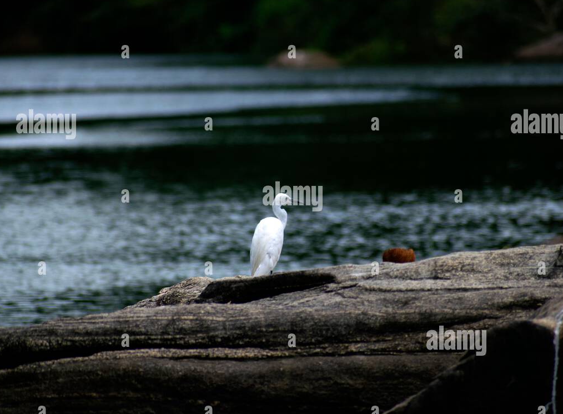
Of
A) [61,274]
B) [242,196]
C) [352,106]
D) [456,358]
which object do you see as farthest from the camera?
[352,106]

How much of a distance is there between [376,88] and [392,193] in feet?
110

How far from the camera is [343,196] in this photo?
28.0 metres

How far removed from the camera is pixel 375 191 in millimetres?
28547

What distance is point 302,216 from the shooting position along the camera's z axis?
25.4 meters

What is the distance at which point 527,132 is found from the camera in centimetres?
3926

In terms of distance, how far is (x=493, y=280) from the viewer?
32.3 ft

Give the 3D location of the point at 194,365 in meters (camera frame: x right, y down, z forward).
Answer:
(-0.76, 1.38, 9.28)

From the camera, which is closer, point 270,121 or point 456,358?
point 456,358

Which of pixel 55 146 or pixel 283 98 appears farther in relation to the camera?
pixel 283 98

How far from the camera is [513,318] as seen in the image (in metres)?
9.22

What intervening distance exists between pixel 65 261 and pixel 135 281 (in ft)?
8.38

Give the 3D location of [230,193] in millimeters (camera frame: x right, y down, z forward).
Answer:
(-1362, -350, 28696)

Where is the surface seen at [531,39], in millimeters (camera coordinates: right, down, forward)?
(18093, -12148, 77314)

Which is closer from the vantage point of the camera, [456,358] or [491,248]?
[456,358]

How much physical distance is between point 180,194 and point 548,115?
1670 centimetres

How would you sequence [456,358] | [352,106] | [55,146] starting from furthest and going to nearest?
[352,106] > [55,146] > [456,358]

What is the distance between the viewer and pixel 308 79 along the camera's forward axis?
7299cm

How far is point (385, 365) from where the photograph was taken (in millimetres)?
9152

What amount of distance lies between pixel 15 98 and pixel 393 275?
5416 centimetres

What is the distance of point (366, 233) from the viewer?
74.4 ft

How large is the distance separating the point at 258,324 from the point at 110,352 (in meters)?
1.33

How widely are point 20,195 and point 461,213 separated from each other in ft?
40.6
